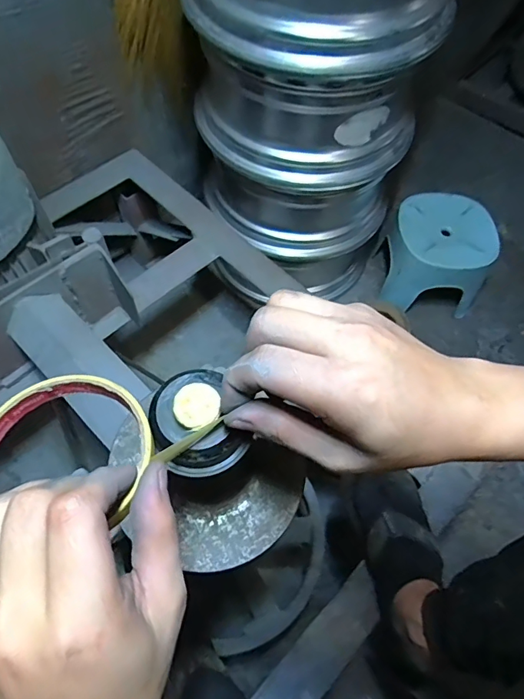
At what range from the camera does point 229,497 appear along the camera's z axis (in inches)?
13.38

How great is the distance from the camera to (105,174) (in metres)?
0.88

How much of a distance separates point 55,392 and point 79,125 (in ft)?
2.50

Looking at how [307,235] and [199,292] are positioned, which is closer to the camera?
[307,235]

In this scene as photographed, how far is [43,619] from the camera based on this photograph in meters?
0.16

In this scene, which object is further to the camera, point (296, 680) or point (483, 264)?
point (483, 264)

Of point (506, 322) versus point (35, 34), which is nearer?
point (35, 34)

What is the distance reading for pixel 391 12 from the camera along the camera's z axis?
644 millimetres

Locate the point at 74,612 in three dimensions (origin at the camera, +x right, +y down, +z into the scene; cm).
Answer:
(-6.5, 9.1, 15.9)

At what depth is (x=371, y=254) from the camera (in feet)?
3.82

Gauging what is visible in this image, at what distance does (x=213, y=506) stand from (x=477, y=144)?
143.8cm

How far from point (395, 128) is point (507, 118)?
71.6cm

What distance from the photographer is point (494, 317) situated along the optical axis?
109.3 centimetres

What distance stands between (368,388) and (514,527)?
0.86 m

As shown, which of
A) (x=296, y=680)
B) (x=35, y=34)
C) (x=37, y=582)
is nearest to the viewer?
(x=37, y=582)

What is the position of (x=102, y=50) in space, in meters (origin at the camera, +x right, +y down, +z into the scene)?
(-0.273, -0.512, 0.785)

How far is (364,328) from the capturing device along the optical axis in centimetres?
21.2

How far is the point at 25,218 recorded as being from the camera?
0.59 m

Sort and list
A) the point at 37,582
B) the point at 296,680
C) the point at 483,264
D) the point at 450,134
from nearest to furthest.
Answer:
the point at 37,582 → the point at 296,680 → the point at 483,264 → the point at 450,134

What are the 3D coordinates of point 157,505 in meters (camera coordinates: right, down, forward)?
(-0.048, 0.072, 0.210)

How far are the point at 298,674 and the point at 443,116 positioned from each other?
1459 mm

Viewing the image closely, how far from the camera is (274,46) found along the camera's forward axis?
621mm

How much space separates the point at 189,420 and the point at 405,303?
2.961ft
